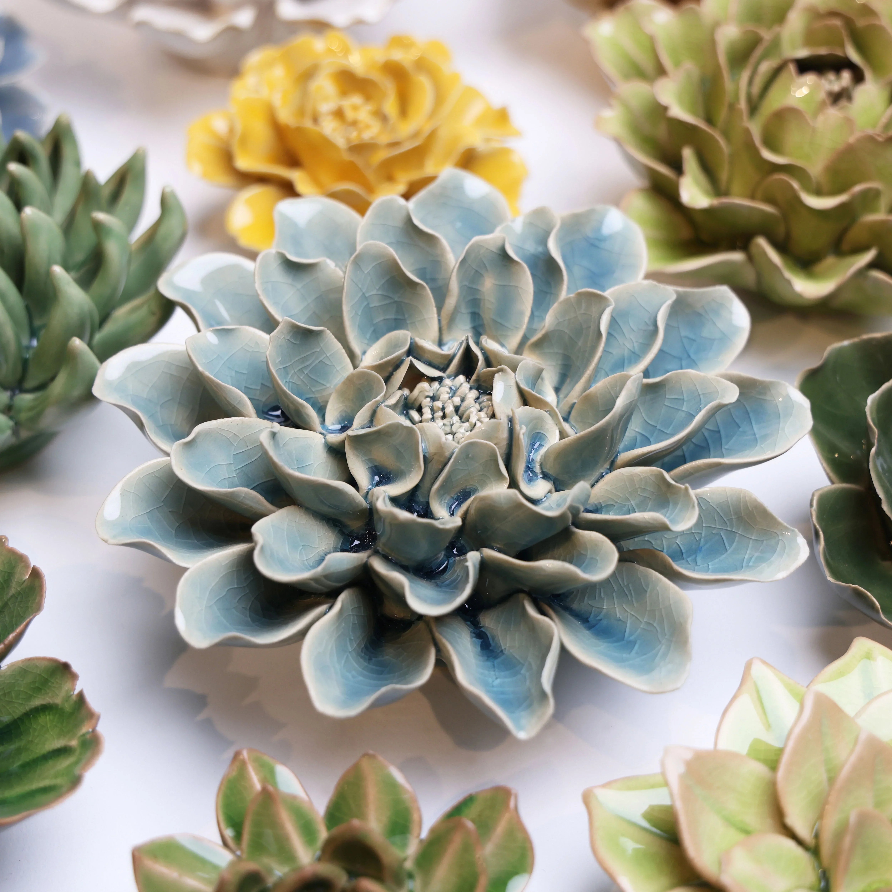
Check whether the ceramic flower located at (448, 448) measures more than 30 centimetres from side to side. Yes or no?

no

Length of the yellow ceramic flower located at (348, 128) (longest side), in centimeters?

7.1 centimetres

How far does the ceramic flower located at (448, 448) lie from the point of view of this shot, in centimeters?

26.2 centimetres

